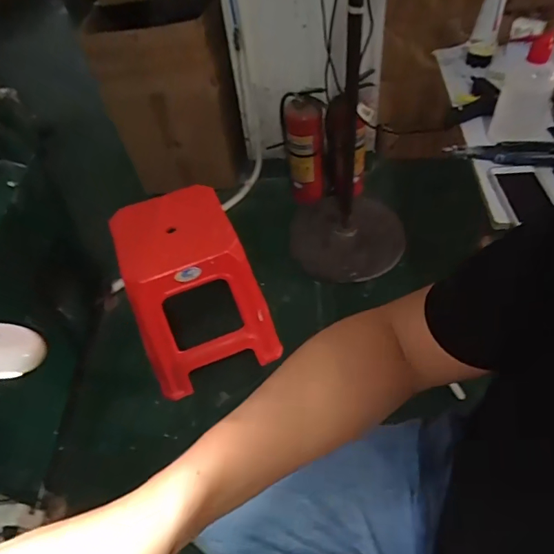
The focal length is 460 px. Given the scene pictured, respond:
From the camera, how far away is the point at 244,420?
1.034ft

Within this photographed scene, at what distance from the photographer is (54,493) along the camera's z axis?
44.42 inches

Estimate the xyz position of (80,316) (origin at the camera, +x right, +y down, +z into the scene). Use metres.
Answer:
(-0.539, 0.109, 1.257)

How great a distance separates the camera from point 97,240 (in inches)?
49.19

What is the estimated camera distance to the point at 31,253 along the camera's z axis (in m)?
1.094

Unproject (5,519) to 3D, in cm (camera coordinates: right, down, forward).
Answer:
(-58.9, 52.6, 98.9)

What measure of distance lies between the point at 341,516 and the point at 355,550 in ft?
0.164

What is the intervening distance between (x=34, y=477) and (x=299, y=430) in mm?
1021

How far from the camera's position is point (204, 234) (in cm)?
110.0

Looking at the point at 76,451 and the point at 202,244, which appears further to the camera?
the point at 76,451

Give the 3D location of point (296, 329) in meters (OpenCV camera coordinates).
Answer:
(0.063, 0.169, 1.463)

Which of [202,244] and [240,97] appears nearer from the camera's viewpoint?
[202,244]

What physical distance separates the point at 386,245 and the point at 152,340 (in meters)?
0.792

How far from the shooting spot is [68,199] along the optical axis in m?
1.228

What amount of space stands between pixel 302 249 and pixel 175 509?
155.1 cm

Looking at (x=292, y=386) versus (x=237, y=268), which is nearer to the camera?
(x=292, y=386)

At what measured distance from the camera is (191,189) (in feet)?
3.765

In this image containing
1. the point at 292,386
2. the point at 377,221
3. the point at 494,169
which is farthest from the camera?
the point at 377,221

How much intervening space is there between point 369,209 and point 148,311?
2.743 feet

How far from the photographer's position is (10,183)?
40.77 inches

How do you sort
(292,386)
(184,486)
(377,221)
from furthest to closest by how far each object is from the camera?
1. (377,221)
2. (292,386)
3. (184,486)

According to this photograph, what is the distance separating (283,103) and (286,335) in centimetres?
80.2

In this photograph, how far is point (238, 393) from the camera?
4.419 feet
